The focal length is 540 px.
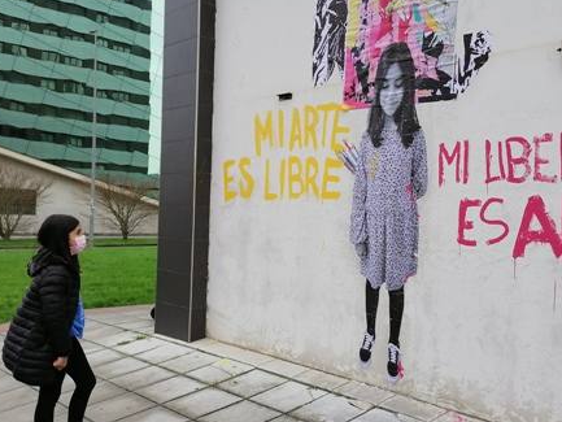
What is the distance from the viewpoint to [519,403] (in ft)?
12.5

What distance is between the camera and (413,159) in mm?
4545

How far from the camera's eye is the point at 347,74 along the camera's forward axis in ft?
16.8

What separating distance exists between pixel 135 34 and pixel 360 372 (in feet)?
176

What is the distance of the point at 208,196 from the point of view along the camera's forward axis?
6.74 m

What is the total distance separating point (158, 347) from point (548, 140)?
16.0 feet

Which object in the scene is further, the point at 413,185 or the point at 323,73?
the point at 323,73

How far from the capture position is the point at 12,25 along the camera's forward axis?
148 feet

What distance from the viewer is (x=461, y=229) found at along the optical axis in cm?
419

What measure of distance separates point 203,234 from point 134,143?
47.9 meters

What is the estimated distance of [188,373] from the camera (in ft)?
18.0

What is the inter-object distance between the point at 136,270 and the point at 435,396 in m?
12.5

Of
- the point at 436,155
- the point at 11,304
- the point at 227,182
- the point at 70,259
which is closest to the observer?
the point at 70,259

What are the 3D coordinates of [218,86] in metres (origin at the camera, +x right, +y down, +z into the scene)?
(-0.75, -1.52, 6.67)

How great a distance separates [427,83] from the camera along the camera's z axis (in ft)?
14.7

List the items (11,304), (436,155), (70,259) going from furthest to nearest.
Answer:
(11,304)
(436,155)
(70,259)

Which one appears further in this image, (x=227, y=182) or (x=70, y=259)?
(x=227, y=182)

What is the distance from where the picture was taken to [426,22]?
4491 mm

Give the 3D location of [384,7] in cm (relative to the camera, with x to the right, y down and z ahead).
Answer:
(95, -186, 485)

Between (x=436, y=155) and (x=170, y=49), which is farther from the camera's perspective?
(x=170, y=49)

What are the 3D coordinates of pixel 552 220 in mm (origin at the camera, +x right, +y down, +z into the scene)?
(1934, 64, 3662)

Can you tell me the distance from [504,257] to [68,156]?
47223 mm

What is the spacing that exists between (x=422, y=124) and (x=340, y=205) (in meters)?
1.13
